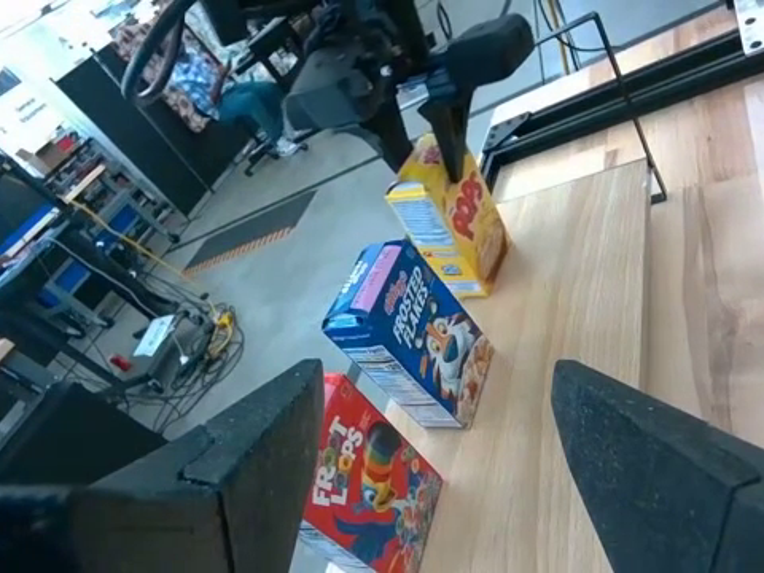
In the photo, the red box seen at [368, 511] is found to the left of the gripper.
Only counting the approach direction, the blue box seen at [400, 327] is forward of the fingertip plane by 195 mm.
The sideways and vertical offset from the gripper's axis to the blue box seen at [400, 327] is 6 mm to the left and 74 mm down.
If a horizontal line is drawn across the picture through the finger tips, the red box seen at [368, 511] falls below it.
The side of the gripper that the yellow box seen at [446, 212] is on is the right.
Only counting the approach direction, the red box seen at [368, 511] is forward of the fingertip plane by 125 mm.
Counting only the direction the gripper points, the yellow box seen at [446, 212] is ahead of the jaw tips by 298 mm.
